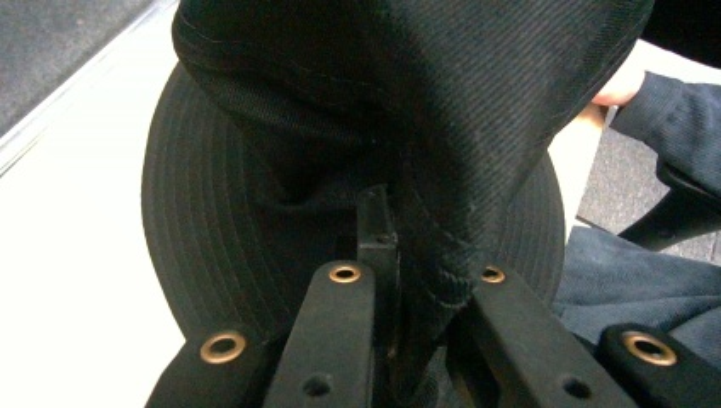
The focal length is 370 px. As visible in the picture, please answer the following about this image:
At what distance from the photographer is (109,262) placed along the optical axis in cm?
38.4

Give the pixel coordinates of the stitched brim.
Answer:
[193,230]

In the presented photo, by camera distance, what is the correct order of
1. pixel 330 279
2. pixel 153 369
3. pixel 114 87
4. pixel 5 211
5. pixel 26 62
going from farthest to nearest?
pixel 26 62, pixel 114 87, pixel 5 211, pixel 153 369, pixel 330 279

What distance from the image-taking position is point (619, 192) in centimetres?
111.5

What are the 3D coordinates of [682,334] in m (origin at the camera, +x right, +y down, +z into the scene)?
(0.344, 0.138, 0.391)

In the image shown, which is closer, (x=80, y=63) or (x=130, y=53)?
(x=130, y=53)

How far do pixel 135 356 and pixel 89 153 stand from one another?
235mm

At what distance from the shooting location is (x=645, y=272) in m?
0.457

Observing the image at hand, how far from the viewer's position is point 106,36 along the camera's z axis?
1228mm

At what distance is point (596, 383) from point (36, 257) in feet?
1.642

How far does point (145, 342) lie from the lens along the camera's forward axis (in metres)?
0.363

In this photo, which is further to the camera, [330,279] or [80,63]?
[80,63]

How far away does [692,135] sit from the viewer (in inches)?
16.89

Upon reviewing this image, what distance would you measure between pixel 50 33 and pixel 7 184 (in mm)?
1174

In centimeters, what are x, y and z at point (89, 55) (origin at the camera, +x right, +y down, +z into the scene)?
(-89.0, -49.0, 120.0)

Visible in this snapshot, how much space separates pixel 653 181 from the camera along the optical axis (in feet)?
3.731

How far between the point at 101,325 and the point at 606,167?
4.285 feet

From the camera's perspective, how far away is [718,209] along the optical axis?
464mm
